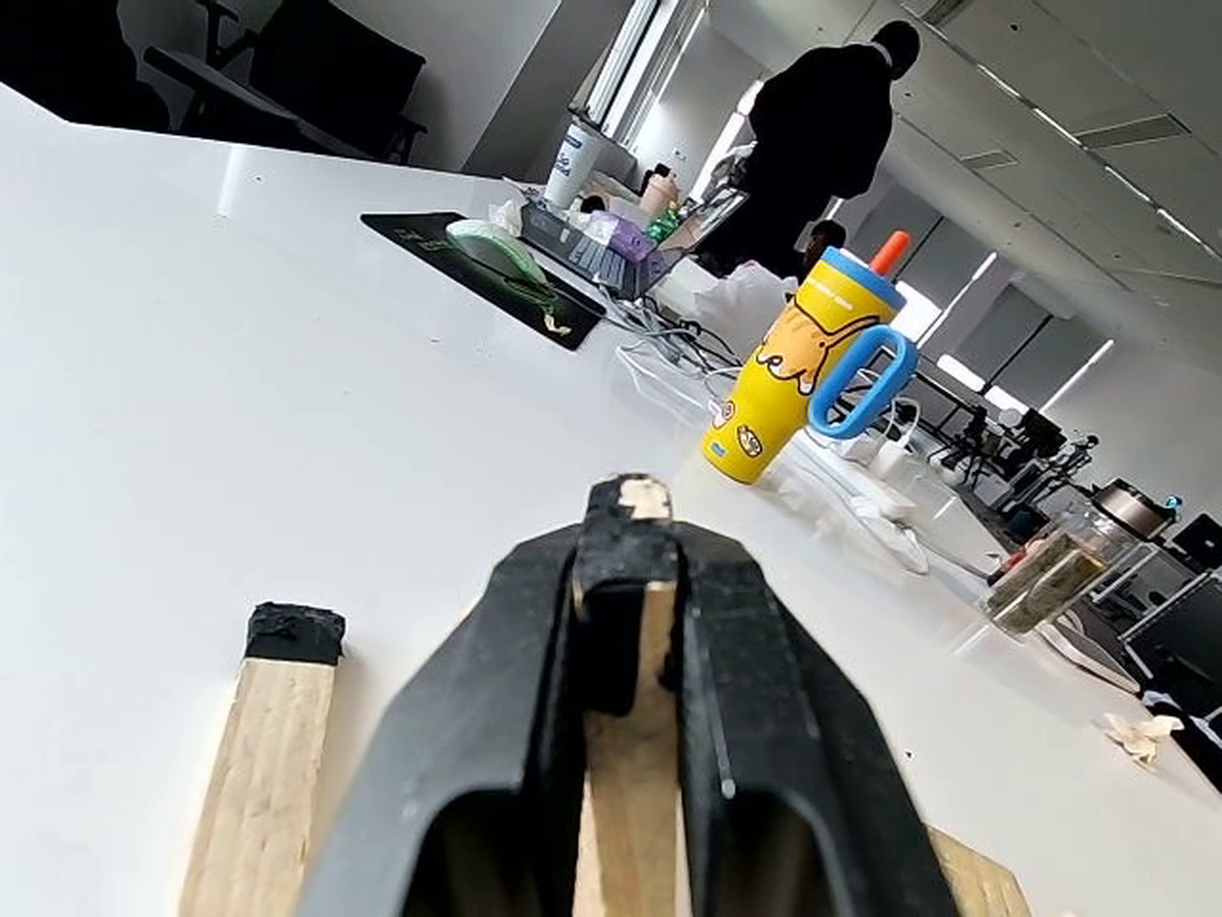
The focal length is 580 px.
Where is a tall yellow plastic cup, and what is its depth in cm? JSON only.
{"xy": [842, 300], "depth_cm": 46.9}
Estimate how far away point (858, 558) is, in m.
0.55
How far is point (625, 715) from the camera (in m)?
0.08
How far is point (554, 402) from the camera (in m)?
0.46
